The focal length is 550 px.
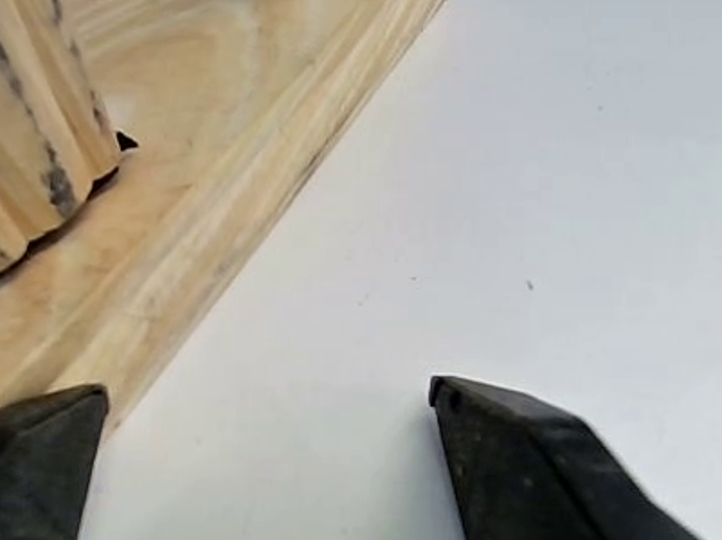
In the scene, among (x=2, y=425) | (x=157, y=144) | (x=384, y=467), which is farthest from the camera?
(x=157, y=144)

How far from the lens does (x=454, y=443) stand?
0.093 meters

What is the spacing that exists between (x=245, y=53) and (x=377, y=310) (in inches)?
3.69

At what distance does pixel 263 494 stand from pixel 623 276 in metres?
0.089

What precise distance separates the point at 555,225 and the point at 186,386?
93 mm

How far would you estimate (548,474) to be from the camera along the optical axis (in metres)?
0.066

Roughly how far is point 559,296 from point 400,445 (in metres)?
0.049

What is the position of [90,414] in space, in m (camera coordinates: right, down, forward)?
(-0.044, 0.023, 0.082)

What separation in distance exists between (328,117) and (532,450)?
12.1 cm

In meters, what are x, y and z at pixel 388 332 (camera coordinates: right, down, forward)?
(0.006, 0.014, 0.118)

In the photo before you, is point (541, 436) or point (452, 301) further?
point (452, 301)

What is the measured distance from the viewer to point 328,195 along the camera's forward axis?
15.3cm

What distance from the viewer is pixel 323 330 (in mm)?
119

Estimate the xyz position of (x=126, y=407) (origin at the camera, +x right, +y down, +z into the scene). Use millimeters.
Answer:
(-48, 28, 105)

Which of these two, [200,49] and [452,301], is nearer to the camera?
[452,301]

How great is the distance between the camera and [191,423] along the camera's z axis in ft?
0.340

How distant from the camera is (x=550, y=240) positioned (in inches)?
5.32

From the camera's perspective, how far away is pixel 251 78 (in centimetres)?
15.6

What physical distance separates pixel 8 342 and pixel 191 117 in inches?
2.99

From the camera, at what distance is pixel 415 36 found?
0.682 feet

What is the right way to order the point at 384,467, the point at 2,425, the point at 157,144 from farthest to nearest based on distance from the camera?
the point at 157,144 → the point at 384,467 → the point at 2,425

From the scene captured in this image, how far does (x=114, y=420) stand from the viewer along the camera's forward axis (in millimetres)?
102

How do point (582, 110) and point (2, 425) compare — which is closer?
point (2, 425)
